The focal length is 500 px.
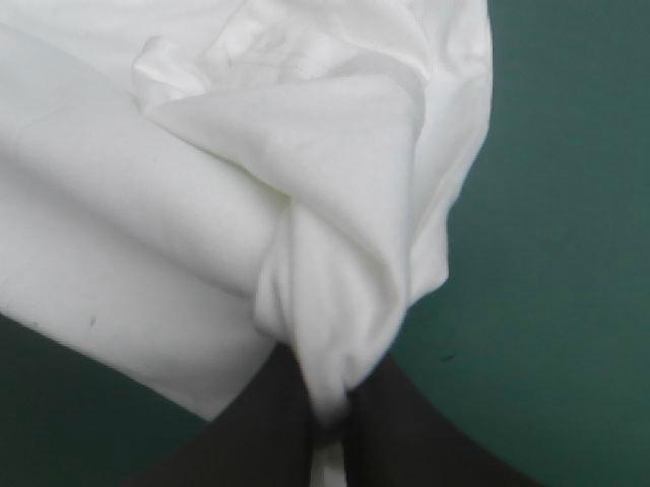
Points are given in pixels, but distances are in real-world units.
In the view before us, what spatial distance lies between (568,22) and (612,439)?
0.698ft

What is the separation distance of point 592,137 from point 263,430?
0.241 m

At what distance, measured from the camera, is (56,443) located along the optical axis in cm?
29.8

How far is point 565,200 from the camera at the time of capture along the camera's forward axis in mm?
257

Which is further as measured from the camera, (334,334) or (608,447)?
(608,447)

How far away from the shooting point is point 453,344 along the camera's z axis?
26.9cm

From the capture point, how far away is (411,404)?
82mm

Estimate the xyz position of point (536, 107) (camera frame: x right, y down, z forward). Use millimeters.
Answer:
(108, -57, 256)

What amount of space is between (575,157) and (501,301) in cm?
8.2

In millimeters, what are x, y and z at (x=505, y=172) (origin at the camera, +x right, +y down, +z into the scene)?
(94, -24, 260)

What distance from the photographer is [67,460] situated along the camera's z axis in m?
0.297

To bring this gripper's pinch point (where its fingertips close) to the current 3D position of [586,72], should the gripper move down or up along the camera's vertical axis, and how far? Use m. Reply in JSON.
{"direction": "up", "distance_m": 0.105}

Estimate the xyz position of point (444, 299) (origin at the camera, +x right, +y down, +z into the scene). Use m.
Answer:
(0.064, 0.043, 0.268)

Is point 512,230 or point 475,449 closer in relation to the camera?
point 475,449

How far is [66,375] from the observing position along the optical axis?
0.295 m

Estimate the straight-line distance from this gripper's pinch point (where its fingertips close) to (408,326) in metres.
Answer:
0.158

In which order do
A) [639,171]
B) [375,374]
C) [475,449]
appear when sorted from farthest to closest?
[639,171]
[375,374]
[475,449]

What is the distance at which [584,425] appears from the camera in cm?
26.2

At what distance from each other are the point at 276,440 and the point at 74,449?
0.936 feet

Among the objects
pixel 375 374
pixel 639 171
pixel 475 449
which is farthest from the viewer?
pixel 639 171

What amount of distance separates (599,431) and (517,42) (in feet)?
0.669

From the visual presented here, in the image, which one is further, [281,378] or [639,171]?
[639,171]

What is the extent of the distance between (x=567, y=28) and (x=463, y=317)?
0.507 feet

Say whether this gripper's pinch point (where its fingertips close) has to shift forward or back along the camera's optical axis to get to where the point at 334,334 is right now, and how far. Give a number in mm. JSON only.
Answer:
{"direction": "back", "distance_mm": 25}

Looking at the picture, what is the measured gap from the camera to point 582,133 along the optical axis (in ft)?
0.832

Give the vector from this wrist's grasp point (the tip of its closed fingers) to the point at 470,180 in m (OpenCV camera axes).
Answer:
(0.075, -0.053, 0.140)

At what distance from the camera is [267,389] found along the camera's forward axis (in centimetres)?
8.5
